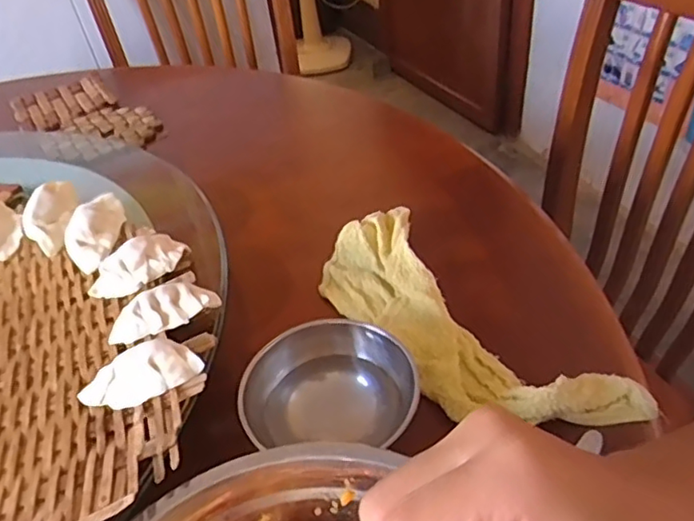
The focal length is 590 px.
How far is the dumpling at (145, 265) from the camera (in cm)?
45.4
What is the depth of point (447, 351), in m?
0.437
